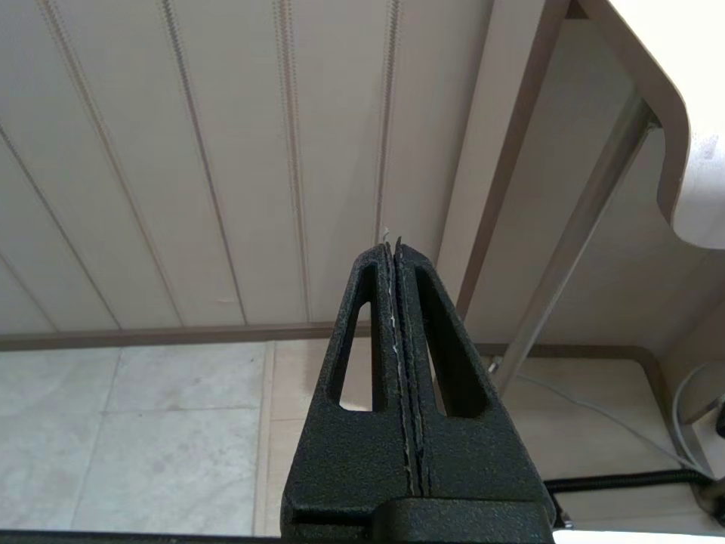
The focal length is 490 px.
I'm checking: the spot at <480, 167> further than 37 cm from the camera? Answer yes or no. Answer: yes
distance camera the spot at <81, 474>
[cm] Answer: From where the picture was taken, the spot at <81, 474> is about 85.6 cm away.
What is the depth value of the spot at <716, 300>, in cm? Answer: Seen from the camera, the spot at <716, 300> lies at a depth of 87.4 cm.
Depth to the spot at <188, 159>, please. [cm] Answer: The z-distance from the camera to the spot at <188, 159> is 69.6 cm.
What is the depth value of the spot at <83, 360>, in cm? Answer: Seen from the camera, the spot at <83, 360> lies at a depth of 100.0 cm.
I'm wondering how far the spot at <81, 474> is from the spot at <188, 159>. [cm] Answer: Measured point to point, the spot at <188, 159> and the spot at <81, 474> are 60.3 cm apart.
